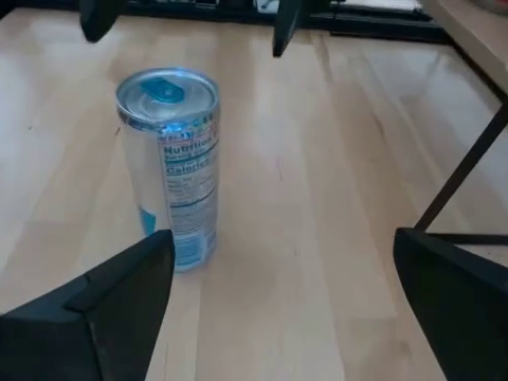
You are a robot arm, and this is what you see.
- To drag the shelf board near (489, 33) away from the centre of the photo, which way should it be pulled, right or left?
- right
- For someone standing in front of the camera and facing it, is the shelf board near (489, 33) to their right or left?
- left
